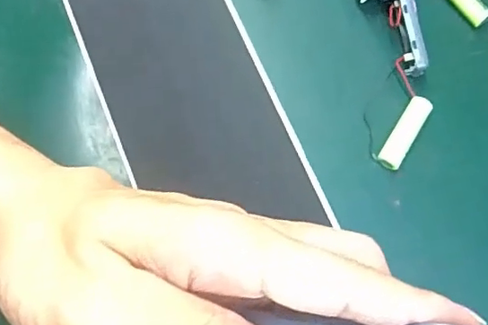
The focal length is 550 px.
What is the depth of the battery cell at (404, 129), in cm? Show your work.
Endpoints: (425, 97), (385, 166)
True size ≈ 5.1 cm
Apparent size = √((425 - 385)² + (166 - 97)²) = 80 px
Depth = focal length × true size / apparent size = 550 × 5.1 / 80 = 35.1 cm
